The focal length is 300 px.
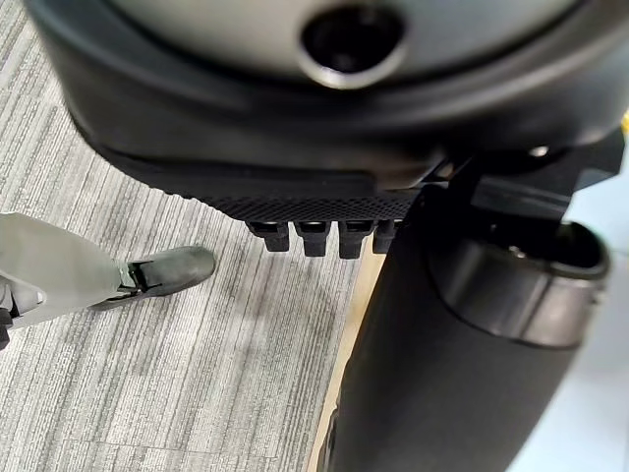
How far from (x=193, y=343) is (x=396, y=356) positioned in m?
0.507

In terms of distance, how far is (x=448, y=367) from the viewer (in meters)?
0.062

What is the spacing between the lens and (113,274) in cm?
39.6

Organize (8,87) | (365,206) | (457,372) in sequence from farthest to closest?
(8,87) → (365,206) → (457,372)

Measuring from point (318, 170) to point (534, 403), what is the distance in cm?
6.6

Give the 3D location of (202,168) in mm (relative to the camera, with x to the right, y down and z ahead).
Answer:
(-26, -17, 62)

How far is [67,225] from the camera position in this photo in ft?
1.565

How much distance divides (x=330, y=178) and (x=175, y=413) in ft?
1.840

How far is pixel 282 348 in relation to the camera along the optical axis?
20.73 inches

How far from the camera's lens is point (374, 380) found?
0.072 m

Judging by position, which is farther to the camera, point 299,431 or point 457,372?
point 299,431

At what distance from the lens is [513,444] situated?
65 mm

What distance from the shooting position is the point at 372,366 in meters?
0.072

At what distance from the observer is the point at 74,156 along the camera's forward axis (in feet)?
1.599

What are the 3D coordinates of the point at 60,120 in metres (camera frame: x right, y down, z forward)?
(-0.445, -0.213, 0.489)

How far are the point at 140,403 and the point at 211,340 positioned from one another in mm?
140

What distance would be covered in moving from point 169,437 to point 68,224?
1.239 feet

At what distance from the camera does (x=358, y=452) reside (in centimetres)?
7.8

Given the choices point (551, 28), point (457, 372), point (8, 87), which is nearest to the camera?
point (551, 28)

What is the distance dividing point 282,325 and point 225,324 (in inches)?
3.80

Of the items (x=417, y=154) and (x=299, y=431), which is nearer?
(x=417, y=154)

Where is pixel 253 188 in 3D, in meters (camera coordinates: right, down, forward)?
(-0.017, -0.014, 0.067)
